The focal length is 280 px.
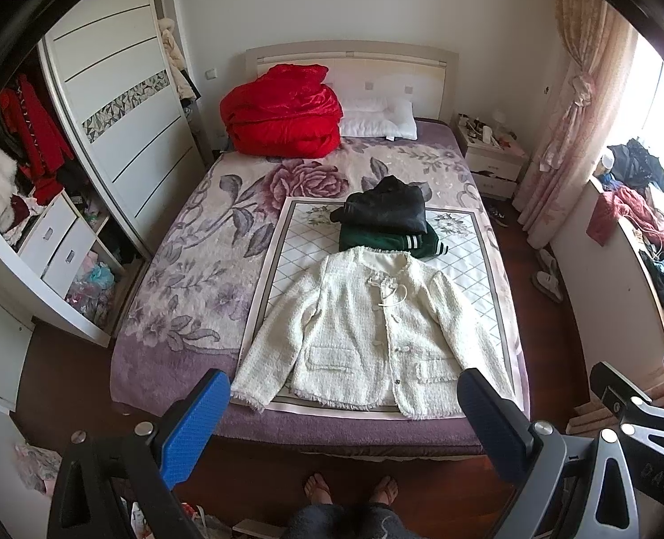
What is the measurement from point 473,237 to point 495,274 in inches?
7.66

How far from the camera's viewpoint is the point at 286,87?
125.1 centimetres

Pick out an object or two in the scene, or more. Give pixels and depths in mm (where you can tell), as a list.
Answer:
- folded black garment (386,205): 971 mm
- quilted mat (296,254): 1015 mm
- wardrobe (113,112)
- red quilt (281,112): 1263 mm
- cream tweed jacket (368,330): 815 mm
- nightstand (493,159): 1605 mm

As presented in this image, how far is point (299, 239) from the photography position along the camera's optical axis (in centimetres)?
106.4

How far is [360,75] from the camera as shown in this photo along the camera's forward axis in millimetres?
1549

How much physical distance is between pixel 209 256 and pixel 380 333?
2.410 ft

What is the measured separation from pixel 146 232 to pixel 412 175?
5.692 ft

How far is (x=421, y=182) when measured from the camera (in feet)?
4.155

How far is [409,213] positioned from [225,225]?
0.778 m

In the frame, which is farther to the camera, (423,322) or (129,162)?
(129,162)

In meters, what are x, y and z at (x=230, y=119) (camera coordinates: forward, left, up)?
(1.334, 0.583, 0.866)

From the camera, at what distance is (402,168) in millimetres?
1344

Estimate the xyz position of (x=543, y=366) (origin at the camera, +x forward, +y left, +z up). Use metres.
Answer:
(1.100, -1.155, -0.510)

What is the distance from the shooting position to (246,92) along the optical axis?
126.5 centimetres

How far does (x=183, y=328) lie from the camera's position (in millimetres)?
856

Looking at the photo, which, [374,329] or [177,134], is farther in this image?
[177,134]

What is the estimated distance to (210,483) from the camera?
2.831 ft
